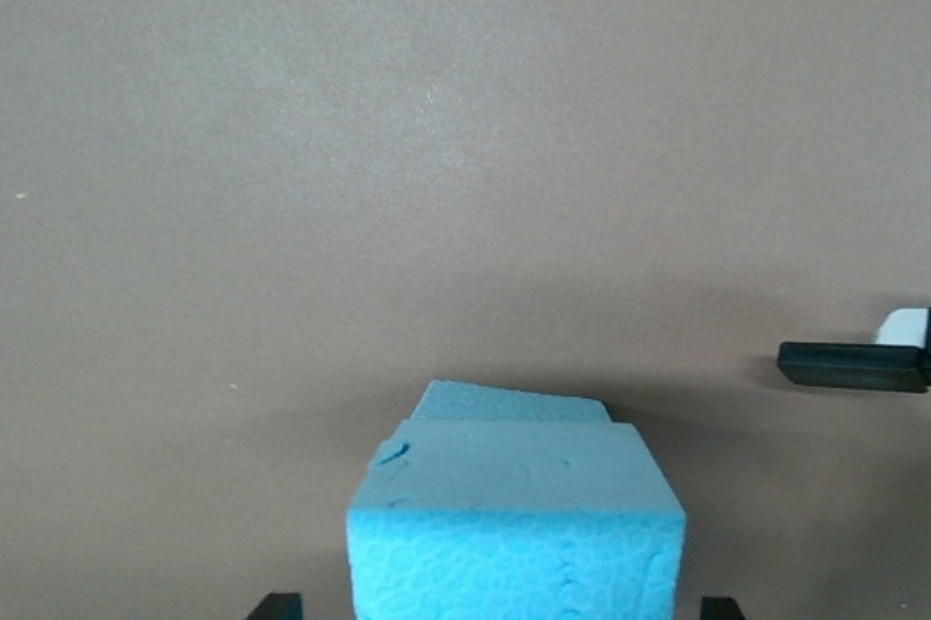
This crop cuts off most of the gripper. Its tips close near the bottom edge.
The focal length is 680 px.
Relative to the claw's center line in the wrist camera, how far up or down is the light-blue block at (515, 536)?
Answer: Up by 1.3 in
In the left-right direction, how far is the light-blue block at (515, 536) from the fingers?
Answer: Right by 0.2 in
